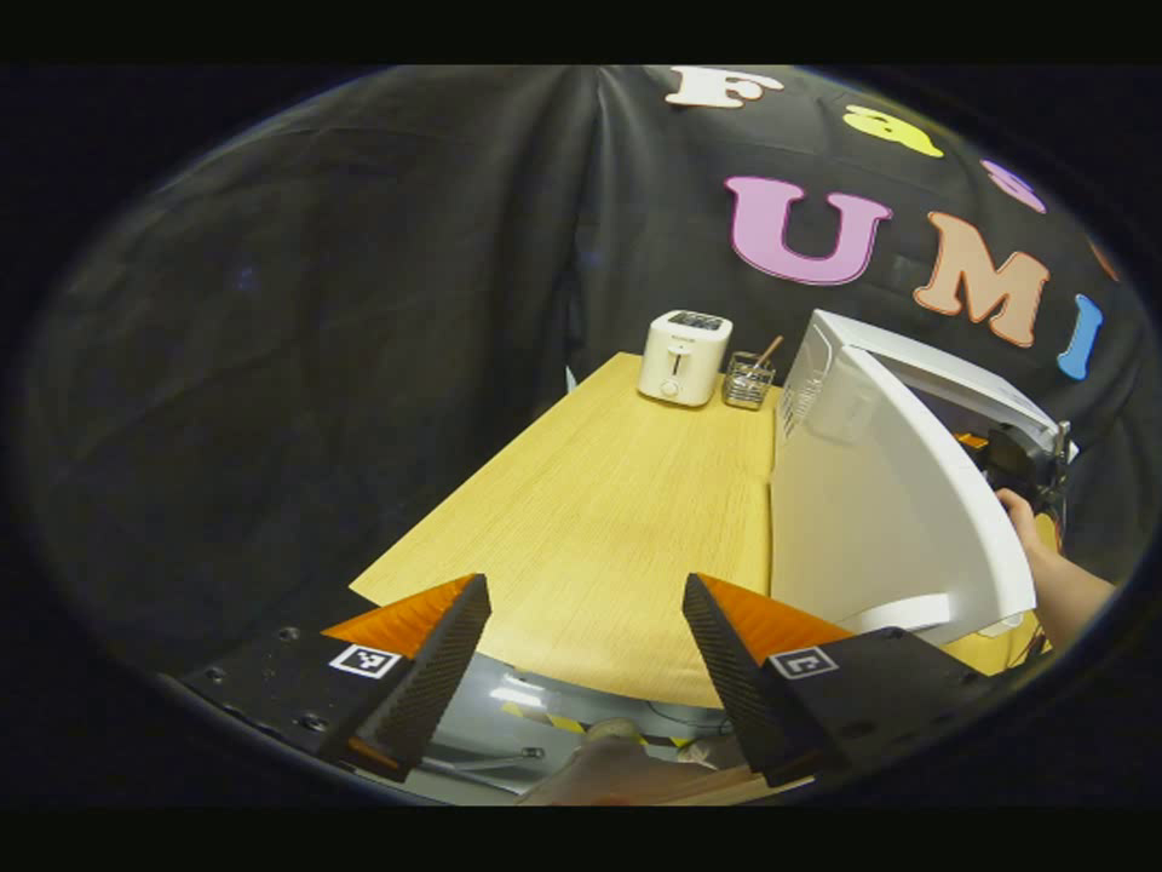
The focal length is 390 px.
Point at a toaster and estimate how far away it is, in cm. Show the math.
Location: (684, 356)
Endpoints: (644, 348), (719, 365)
Size in the image = sqrt((719 - 644)^2 + (365 - 348)^2) = 77 px
Real size: about 12.1 cm
Distance = focal length * real size / size in the image = 390 * 12.1 / 77 = 61.3 cm
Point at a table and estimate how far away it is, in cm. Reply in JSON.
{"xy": [603, 533], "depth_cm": 38.7}
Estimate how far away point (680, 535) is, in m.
0.391
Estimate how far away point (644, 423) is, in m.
0.576
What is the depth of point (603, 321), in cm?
78.9
